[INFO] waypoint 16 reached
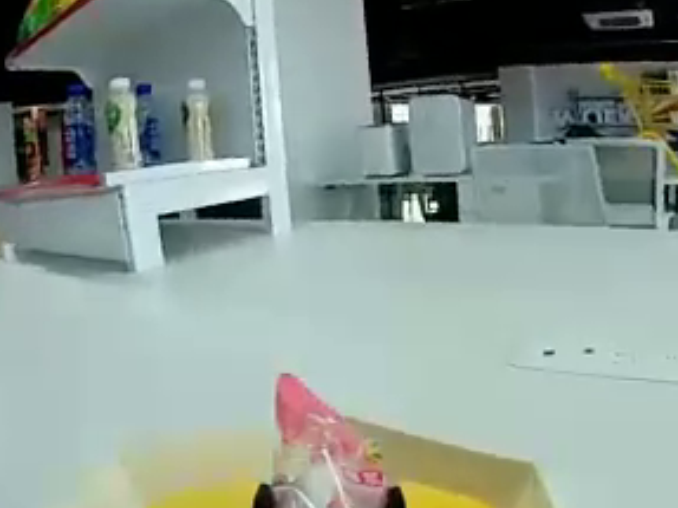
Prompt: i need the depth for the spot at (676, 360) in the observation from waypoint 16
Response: ~30.5cm

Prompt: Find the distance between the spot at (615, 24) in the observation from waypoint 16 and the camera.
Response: ~452.5cm

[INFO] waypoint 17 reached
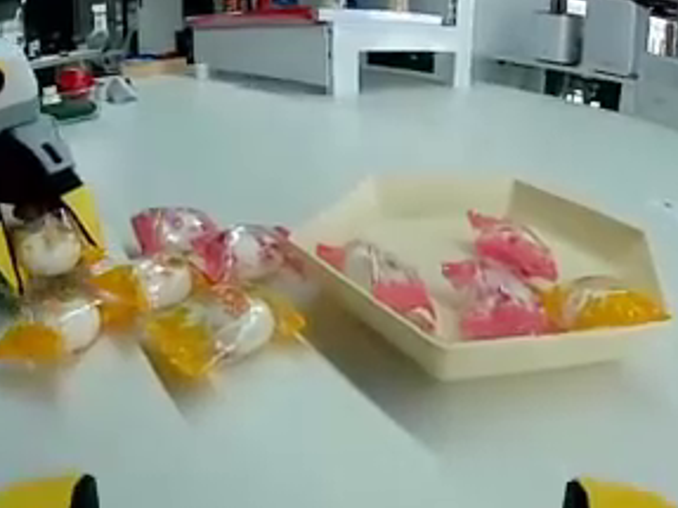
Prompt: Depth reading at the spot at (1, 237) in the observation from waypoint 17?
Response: ~23.5cm

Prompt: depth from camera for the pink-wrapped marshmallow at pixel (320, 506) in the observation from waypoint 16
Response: ~9.8cm

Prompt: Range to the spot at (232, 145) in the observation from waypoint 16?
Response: ~101.1cm

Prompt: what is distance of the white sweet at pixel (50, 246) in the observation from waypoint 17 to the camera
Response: ~24.1cm

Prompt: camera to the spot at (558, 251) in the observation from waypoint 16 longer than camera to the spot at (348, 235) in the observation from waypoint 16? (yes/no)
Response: no

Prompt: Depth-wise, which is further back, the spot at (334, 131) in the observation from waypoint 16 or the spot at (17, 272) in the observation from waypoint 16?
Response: the spot at (334, 131) in the observation from waypoint 16

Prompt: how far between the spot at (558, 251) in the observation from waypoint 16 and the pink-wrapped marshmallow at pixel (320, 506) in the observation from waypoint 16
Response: ~65.7cm

